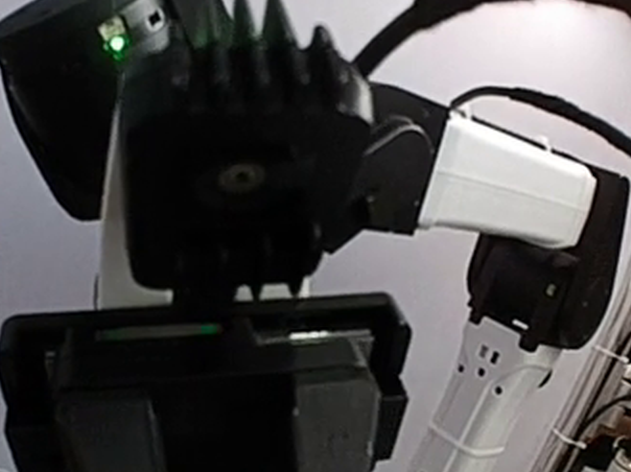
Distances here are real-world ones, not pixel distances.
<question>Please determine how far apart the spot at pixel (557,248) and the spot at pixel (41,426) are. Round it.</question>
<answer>Roughly 35 centimetres.</answer>
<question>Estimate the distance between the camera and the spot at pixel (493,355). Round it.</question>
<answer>Roughly 43 centimetres.</answer>
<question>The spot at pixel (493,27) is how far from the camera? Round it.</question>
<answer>Roughly 64 centimetres.</answer>
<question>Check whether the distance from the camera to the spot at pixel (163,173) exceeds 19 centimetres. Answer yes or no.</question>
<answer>No.</answer>
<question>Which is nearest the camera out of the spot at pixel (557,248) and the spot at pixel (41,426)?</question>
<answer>The spot at pixel (41,426).</answer>
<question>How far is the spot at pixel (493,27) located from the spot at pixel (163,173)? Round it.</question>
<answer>Roughly 63 centimetres.</answer>
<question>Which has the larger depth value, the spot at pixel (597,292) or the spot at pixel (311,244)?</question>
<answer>The spot at pixel (597,292).</answer>
